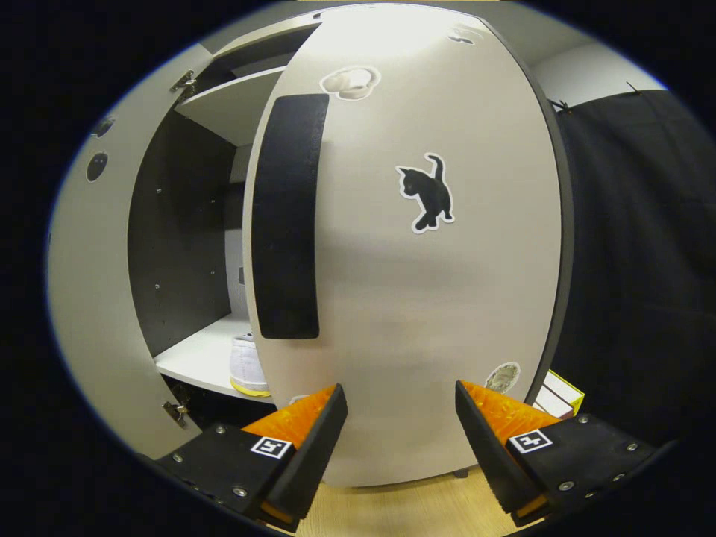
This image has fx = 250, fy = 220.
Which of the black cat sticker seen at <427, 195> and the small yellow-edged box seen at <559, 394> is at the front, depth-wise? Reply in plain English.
That would be the black cat sticker.
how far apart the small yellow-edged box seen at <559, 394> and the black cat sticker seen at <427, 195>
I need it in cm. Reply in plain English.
Roughly 37.8 centimetres.
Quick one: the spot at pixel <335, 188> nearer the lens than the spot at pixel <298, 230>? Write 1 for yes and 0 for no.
0
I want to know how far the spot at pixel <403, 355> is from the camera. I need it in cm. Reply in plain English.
Close to 15.7 centimetres.
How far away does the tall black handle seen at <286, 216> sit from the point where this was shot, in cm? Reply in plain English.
About 10.7 centimetres from the camera.
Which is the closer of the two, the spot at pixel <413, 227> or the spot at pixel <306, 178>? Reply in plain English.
The spot at pixel <306, 178> is closer.
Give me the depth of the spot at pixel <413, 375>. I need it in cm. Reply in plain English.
The camera is 16.1 centimetres from the spot at pixel <413, 375>.
